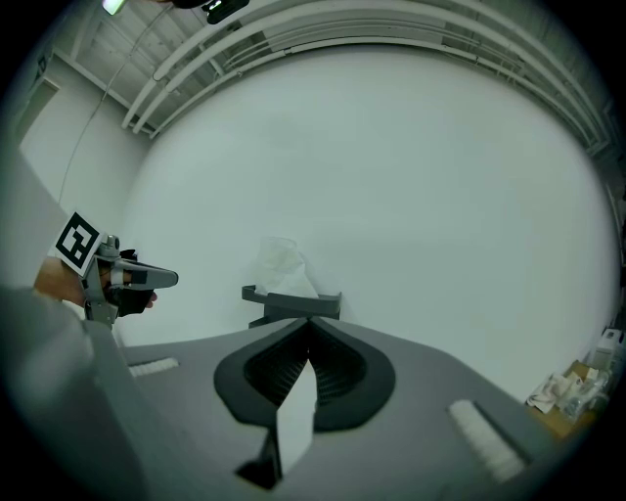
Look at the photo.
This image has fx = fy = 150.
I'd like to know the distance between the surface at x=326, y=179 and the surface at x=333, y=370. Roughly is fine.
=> Roughly 0.37 meters.
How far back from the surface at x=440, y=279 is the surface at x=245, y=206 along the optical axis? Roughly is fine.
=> Roughly 0.13 meters.
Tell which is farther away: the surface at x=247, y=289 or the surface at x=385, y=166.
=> The surface at x=385, y=166.
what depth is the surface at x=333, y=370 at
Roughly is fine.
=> Roughly 0.07 meters.
